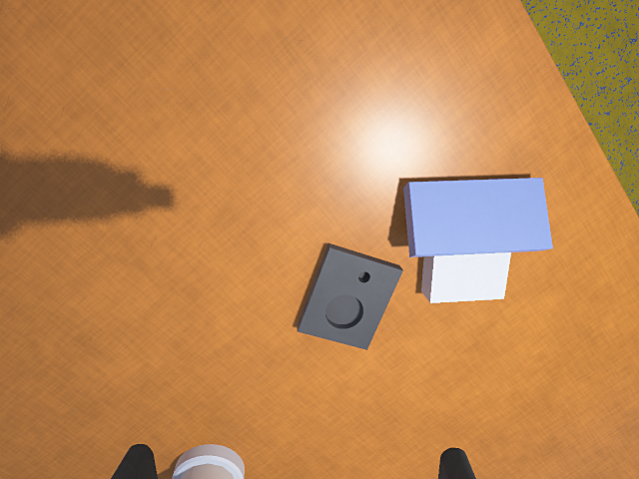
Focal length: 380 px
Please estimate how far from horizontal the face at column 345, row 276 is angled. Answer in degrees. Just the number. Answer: 0
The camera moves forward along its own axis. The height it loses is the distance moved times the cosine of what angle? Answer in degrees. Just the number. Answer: 19
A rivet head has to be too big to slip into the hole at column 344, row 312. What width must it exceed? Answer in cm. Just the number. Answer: 4.3
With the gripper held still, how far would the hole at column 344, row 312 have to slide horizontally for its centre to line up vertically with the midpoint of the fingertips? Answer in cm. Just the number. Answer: 13.2
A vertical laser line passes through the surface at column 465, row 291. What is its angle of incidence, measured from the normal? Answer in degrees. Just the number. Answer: 0
